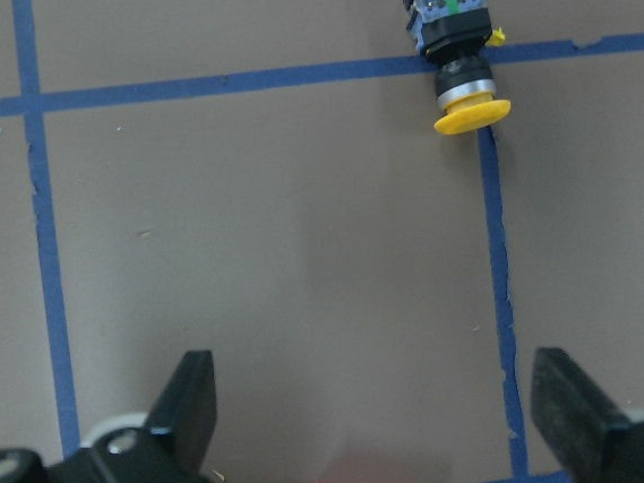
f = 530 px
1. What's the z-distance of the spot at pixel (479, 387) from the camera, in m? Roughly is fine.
0.29 m
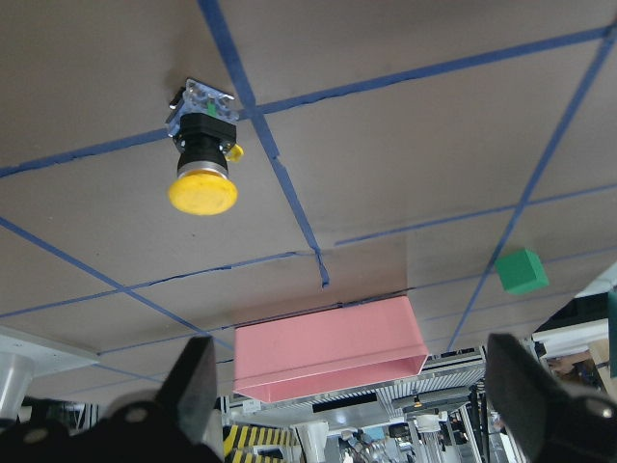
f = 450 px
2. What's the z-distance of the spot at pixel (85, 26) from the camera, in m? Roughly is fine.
0.23 m
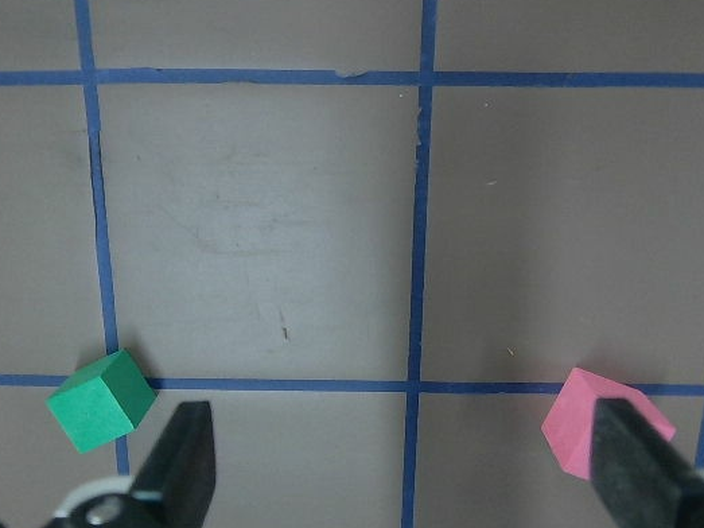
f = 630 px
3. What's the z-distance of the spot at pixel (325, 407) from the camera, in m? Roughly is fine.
0.51 m
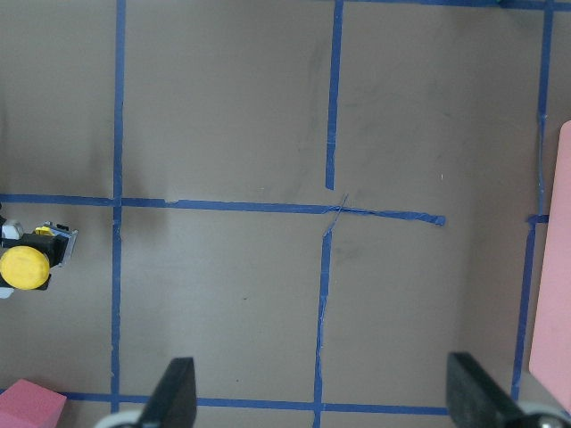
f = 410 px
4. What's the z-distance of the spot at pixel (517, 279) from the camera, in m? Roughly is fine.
0.48 m
